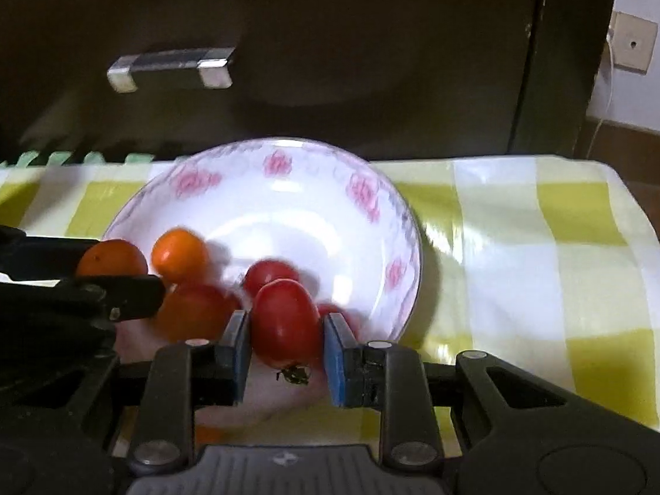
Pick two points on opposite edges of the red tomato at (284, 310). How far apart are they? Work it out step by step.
Actual span: about 3.0 cm
Opposite edges: (283, 279), (288, 367)
Span in pixels = sqrt((288 - 283)^2 + (367 - 279)^2) = 88 px
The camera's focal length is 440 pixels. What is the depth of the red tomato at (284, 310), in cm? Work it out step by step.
Distance = focal length * actual span / span in pixels = 440 * 3.0 / 88 = 15.0 cm
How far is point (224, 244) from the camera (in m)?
0.274
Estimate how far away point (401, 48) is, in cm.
24.1
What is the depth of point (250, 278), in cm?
22.9
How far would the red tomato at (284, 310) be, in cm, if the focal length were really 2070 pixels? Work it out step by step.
Distance = focal length * actual span / span in pixels = 2070 * 3.0 / 88 = 70.6 cm
